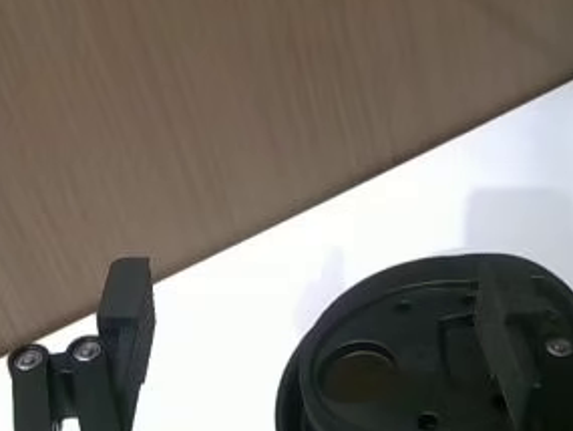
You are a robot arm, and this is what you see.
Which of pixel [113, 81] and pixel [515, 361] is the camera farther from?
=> pixel [113, 81]
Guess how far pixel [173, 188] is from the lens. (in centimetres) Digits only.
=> 42.0
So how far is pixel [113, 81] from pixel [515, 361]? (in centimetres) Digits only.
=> 26.9
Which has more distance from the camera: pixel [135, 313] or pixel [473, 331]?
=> pixel [473, 331]
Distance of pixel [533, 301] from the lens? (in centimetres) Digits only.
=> 16.8
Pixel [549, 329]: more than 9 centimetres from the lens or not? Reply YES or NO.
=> YES
